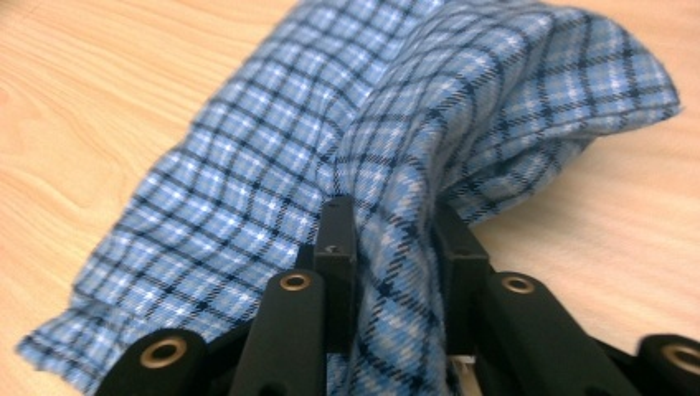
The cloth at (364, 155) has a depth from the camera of 105 mm.
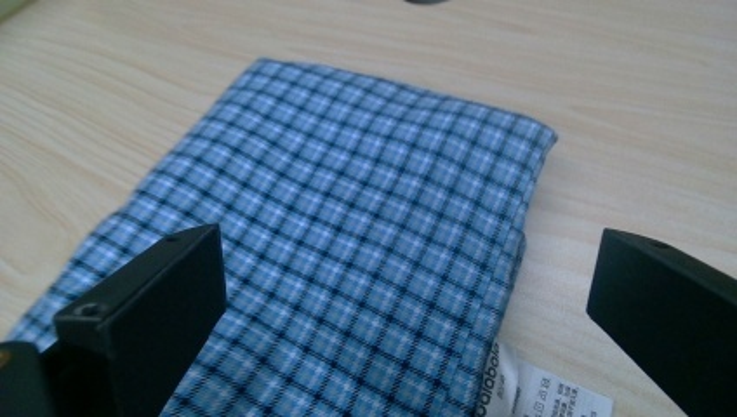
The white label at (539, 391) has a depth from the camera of 131 mm.
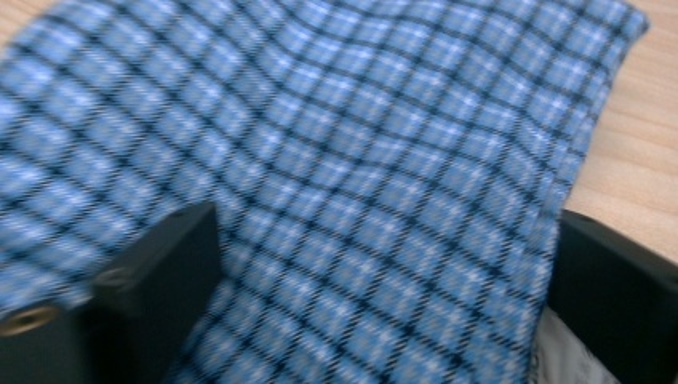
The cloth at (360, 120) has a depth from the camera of 115 mm.
